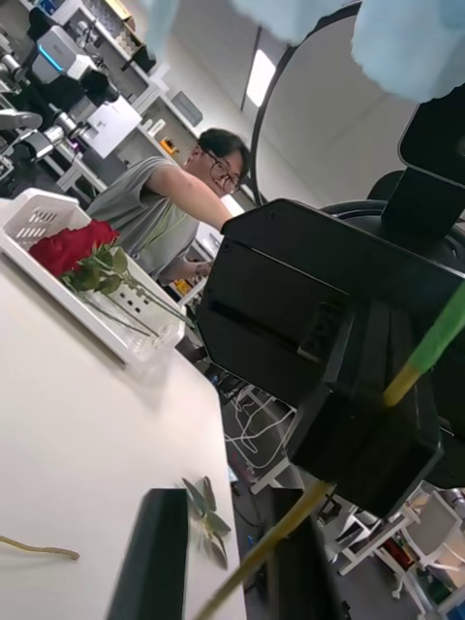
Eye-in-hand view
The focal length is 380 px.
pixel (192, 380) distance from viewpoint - 38 inches
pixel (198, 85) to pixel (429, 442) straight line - 248 inches
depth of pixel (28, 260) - 24 inches
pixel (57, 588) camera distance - 12 inches
